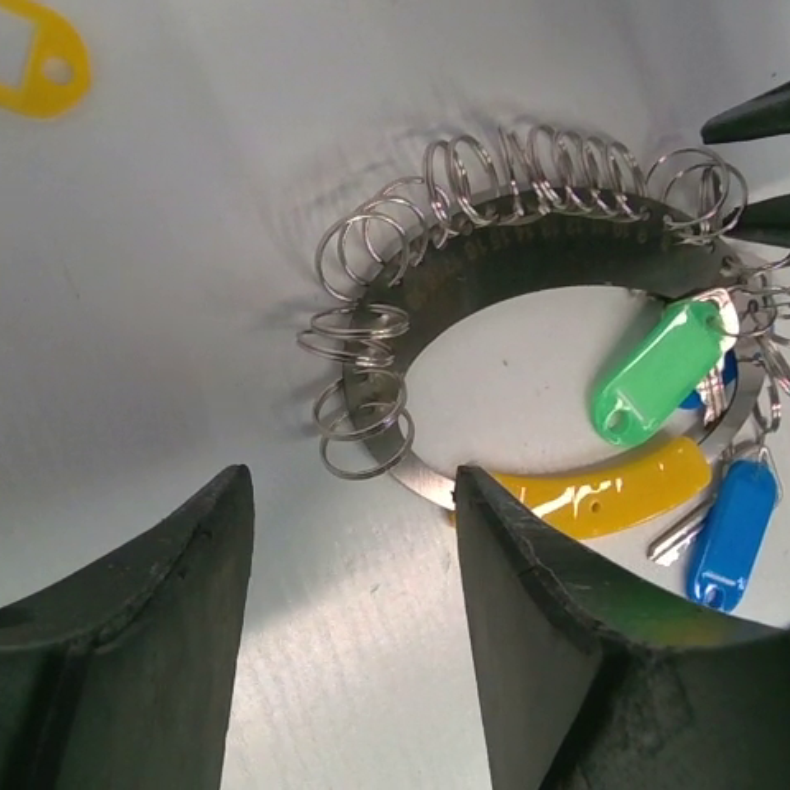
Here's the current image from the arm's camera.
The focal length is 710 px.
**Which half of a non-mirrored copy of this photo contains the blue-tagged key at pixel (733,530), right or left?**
Right.

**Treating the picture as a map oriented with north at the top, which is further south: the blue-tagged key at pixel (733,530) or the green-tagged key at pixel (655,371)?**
The blue-tagged key.

